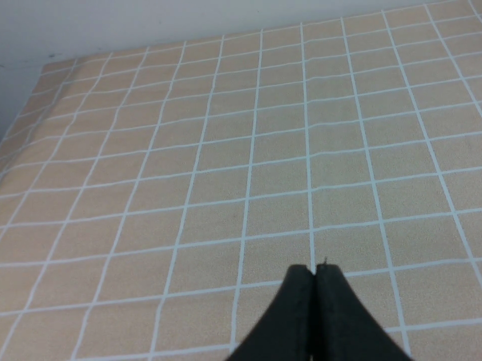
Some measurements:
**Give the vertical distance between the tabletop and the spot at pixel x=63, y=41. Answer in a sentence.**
Its height is 2.1 centimeters.

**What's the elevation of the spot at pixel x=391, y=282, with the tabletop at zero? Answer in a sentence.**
It's 0.0 centimeters up.

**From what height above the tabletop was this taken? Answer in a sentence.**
The camera is at 23.2 centimeters.

